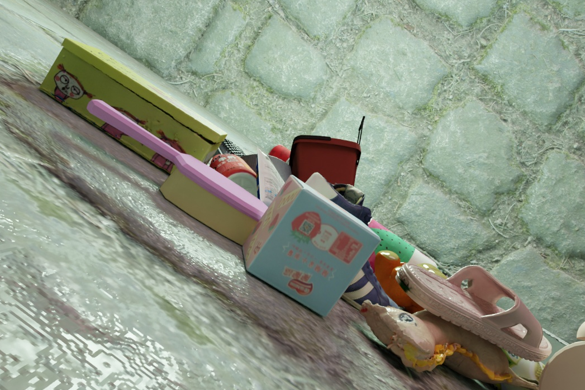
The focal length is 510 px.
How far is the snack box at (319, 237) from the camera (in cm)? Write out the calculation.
Opposite edges: (260, 218), (354, 280)
Real size across the view ≈ 11.2 cm
Size in pixels = √((354 − 260)² + (280 − 218)²) = 113 px
Distance from the camera = focal length × real size ÷ size in pixels = 510 × 11.2 ÷ 113 = 50.5 cm
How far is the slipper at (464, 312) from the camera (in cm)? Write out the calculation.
Opposite edges: (398, 270), (551, 346)
Real size across the view ≈ 20.6 cm
Size in pixels = √((551 − 398)² + (346 − 270)²) = 171 px
Distance from the camera = focal length × real size ÷ size in pixels = 510 × 20.6 ÷ 171 = 61.4 cm
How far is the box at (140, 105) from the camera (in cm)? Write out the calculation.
Opposite edges: (56, 58), (209, 159)
Real size across the view ≈ 24.3 cm
Size in pixels = √((209 − 56)² + (159 − 58)²) = 183 px
Distance from the camera = focal length × real size ÷ size in pixels = 510 × 24.3 ÷ 183 = 67.7 cm
